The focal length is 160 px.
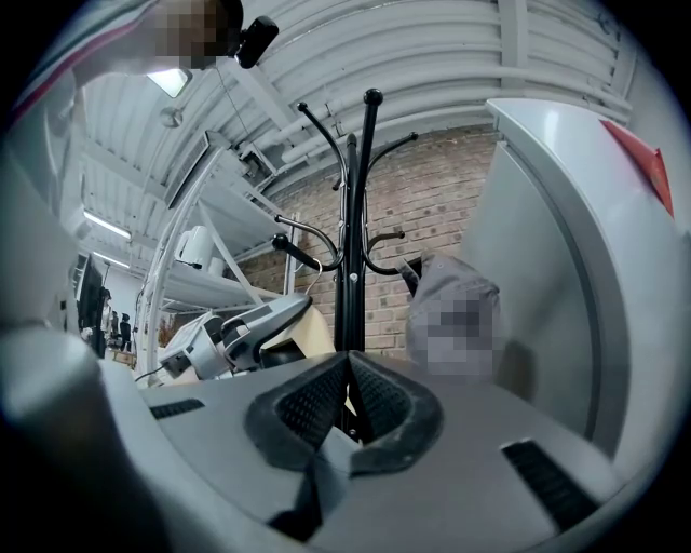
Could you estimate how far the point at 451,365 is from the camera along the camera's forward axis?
0.139m

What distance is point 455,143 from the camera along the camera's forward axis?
81.2cm

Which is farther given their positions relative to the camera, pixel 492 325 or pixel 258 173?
pixel 258 173

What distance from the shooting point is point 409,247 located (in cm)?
76.1

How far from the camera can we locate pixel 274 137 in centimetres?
94.9

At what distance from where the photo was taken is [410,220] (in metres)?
0.797

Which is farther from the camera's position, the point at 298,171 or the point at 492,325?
the point at 298,171

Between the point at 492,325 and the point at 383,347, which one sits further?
the point at 383,347

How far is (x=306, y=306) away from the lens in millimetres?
185

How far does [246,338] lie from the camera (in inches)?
5.62

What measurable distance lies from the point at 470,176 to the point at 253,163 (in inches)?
70.12

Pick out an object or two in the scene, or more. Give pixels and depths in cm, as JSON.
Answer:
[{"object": "rack", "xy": [356, 238], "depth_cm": 27.0}]

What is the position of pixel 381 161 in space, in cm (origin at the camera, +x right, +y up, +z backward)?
(25.4, 80.7, -101.6)

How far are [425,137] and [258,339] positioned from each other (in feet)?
4.884

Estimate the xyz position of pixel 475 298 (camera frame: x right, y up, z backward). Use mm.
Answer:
(136, -25, -145)

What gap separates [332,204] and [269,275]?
0.680 meters

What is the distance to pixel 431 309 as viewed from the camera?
156 millimetres

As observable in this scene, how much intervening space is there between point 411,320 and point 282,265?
42.29 inches
